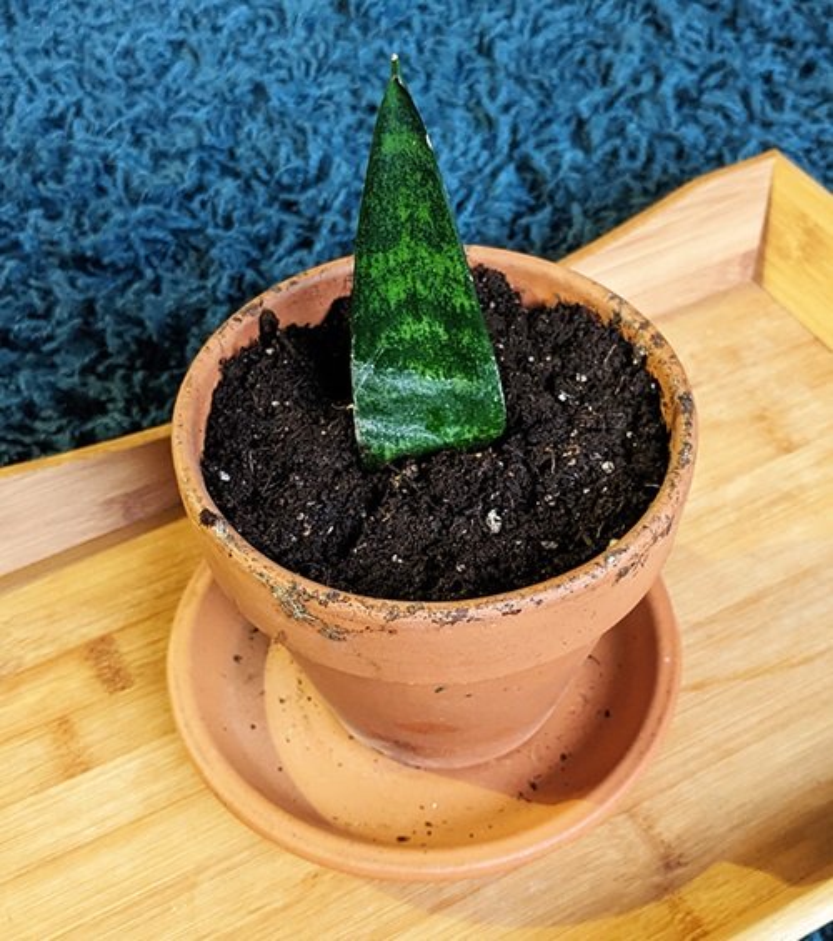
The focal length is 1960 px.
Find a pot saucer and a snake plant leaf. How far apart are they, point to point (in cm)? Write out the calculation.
Pot saucer: pixel (384, 795), depth ≈ 49.5 cm
Snake plant leaf: pixel (415, 303), depth ≈ 44.0 cm
Difference across the image ≈ 12.0 cm
Depth difference = 49.5 - 44.0 = 5.5 cm
Total distance = sqrt(difference across the image^2 + depth difference^2) = sqrt(12.0^2 + 5.5^2) = 13.2 cm
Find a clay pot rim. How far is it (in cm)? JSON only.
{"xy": [497, 600], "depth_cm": 41.9}
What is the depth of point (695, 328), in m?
0.622
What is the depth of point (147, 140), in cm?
66.1
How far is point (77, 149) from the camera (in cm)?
65.3
